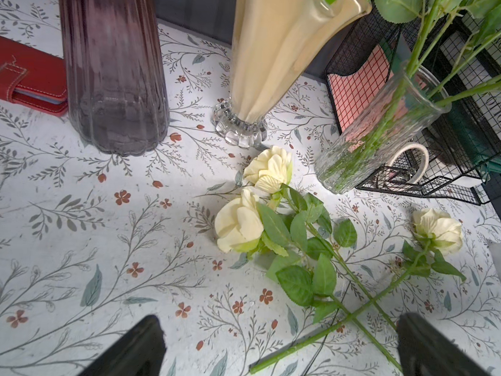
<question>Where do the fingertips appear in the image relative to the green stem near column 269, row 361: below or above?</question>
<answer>In the image, the fingertips are above the green stem near column 269, row 361.</answer>
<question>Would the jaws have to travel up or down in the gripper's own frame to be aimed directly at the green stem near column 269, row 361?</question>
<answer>You'd move down.</answer>
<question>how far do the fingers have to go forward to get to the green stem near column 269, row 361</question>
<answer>Around 8.9 cm to go.</answer>
